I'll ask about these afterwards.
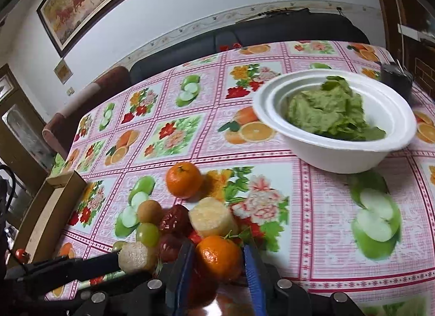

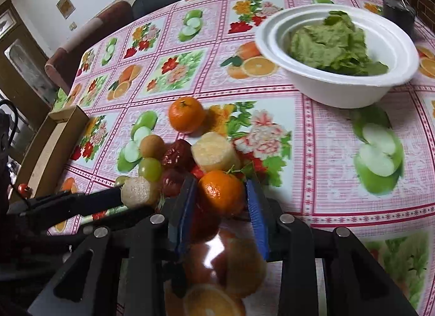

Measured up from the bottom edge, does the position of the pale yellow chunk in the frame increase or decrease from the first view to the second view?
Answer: Increase
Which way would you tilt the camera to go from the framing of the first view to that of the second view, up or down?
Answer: Down
